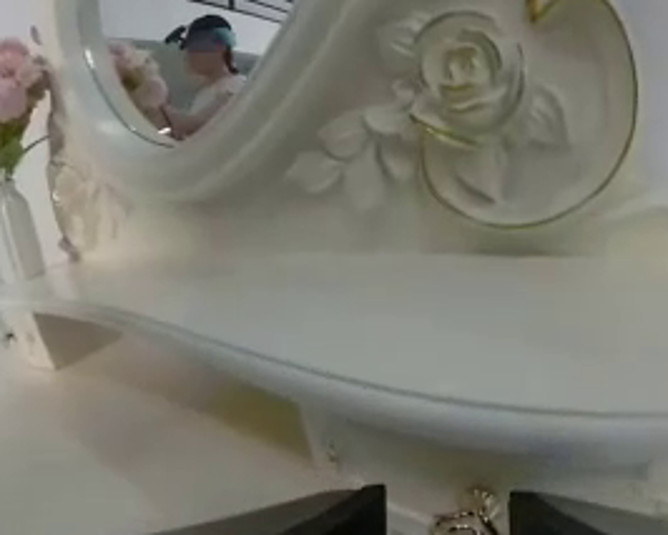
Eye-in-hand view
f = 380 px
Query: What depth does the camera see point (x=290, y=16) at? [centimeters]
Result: About 21.6 cm.
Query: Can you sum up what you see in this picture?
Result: A cream-white, ornately carved dressing table with a mirror and a curved shelf is in view, with pink flowers in a vase at the left and my gripper's dark fingers at the bottom.
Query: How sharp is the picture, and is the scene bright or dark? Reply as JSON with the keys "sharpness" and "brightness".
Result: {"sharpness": "somewhat soft", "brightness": "bright"}
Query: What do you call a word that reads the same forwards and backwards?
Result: It is called a palindrome.
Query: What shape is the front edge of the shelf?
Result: The shelf's front edge is a smooth, wavy curve.
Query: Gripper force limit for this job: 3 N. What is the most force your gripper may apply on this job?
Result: 3 N
